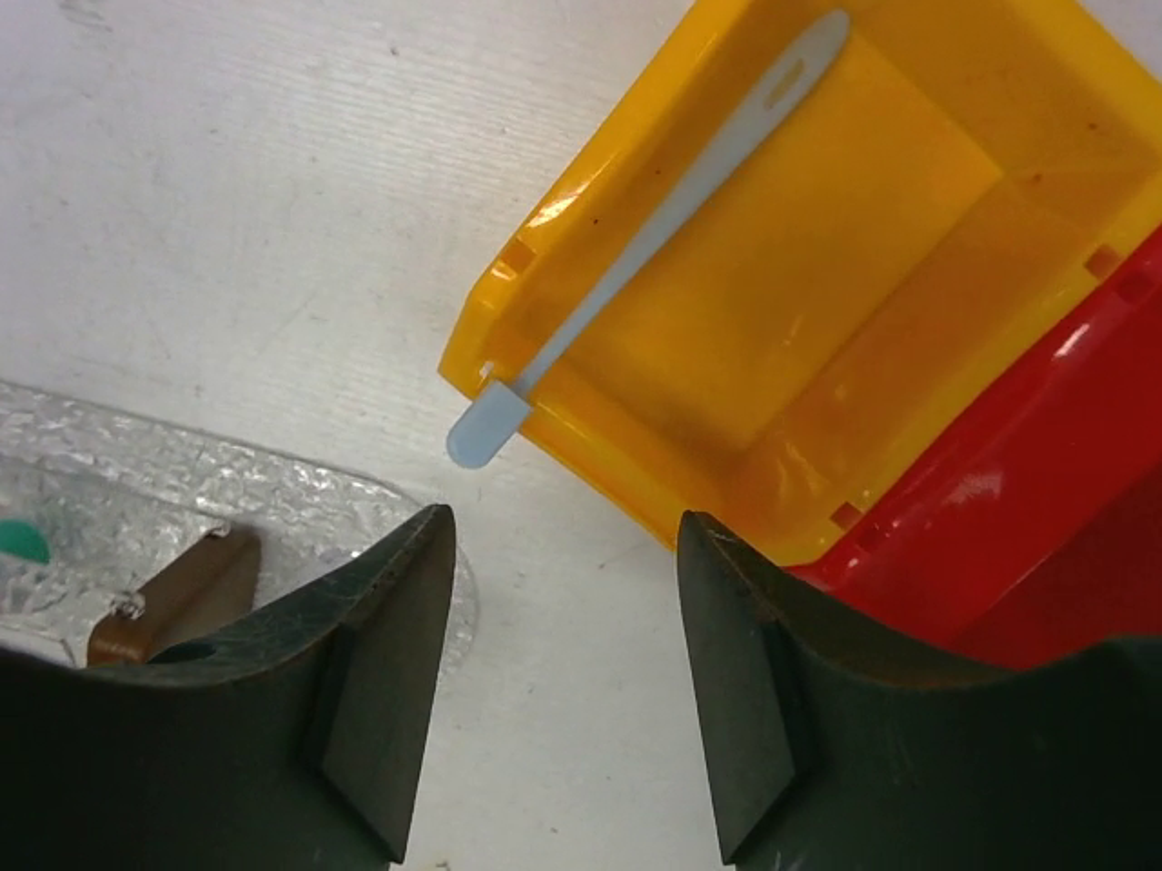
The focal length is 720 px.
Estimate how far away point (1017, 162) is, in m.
0.22
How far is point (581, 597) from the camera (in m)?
0.30
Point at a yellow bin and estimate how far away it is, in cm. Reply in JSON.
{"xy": [963, 176], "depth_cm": 23.7}
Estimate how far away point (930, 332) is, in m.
0.21
